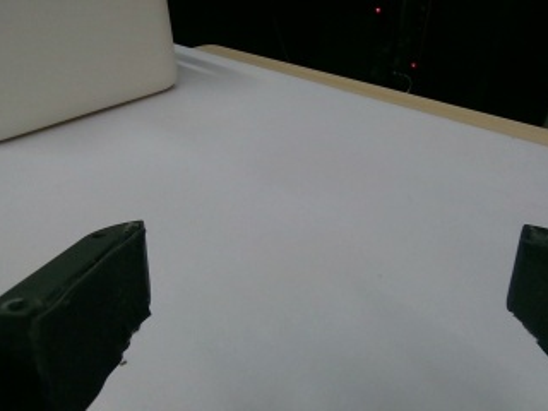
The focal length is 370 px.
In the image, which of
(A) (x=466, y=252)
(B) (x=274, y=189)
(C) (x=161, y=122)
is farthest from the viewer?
(C) (x=161, y=122)

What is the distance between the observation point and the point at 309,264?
0.232 m

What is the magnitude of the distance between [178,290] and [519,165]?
297mm

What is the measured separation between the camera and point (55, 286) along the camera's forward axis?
0.205 feet

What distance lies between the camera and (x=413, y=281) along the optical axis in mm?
217

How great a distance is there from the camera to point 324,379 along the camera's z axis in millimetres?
172

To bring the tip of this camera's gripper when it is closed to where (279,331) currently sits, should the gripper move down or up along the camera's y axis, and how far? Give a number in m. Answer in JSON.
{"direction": "down", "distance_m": 0.059}

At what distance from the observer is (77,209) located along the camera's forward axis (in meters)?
0.288

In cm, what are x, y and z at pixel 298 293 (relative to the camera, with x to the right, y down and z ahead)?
(1.5, 5.1, 21.4)

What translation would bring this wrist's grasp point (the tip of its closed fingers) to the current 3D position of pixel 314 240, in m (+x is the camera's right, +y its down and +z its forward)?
(0.013, 0.017, 0.137)

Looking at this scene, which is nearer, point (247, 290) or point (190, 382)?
point (190, 382)

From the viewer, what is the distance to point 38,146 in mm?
375

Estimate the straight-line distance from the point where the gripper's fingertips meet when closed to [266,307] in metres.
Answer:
0.109

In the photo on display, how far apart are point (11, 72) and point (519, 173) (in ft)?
1.516

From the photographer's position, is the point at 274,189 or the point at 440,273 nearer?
the point at 440,273

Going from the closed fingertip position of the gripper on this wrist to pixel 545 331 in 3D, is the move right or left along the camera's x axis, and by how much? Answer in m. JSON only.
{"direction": "right", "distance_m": 0.047}

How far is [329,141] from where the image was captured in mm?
361

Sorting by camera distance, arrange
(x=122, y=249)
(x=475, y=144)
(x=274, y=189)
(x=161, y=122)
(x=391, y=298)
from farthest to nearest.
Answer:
(x=161, y=122), (x=475, y=144), (x=274, y=189), (x=391, y=298), (x=122, y=249)

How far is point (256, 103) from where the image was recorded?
0.445m

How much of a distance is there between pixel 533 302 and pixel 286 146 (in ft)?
0.945

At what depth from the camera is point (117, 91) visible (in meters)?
0.429

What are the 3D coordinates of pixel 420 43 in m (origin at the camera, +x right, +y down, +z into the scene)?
(0.653, -0.721, 1.622)

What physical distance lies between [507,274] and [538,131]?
0.277m

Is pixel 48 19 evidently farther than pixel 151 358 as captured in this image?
Yes

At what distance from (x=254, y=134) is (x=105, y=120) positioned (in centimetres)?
17.3

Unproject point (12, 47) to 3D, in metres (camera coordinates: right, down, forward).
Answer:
(-0.235, -0.143, 0.344)
